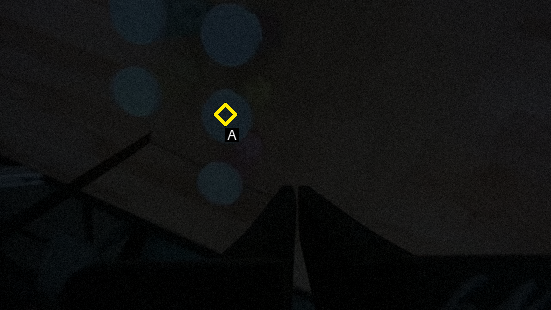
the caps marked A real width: 1.1 in.
